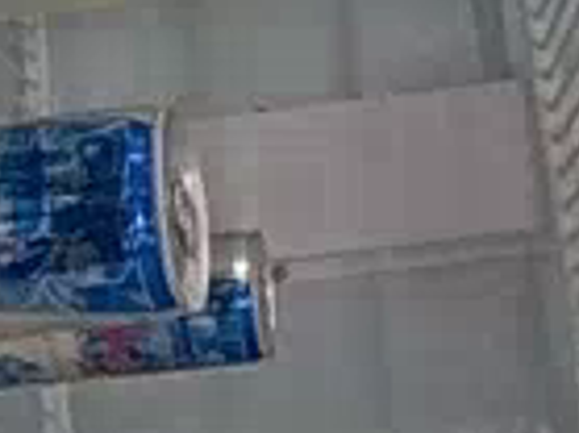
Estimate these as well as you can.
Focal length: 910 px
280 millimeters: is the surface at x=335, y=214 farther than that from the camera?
yes
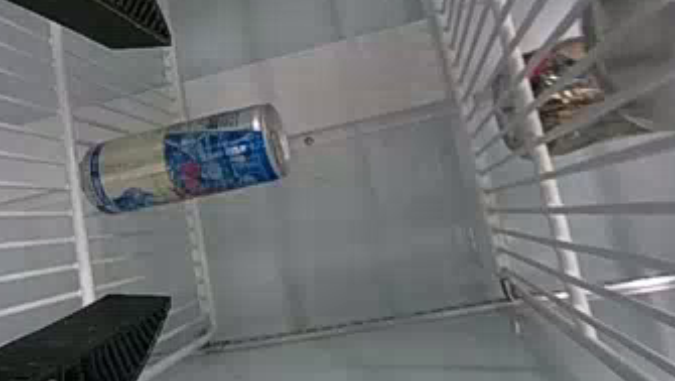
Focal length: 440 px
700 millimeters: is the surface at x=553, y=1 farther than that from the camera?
no
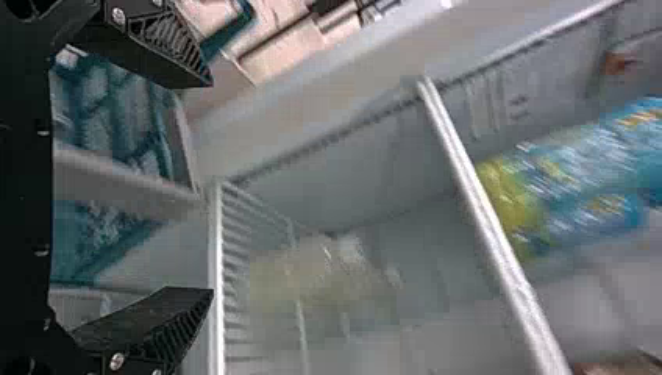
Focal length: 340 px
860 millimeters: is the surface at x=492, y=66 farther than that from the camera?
no
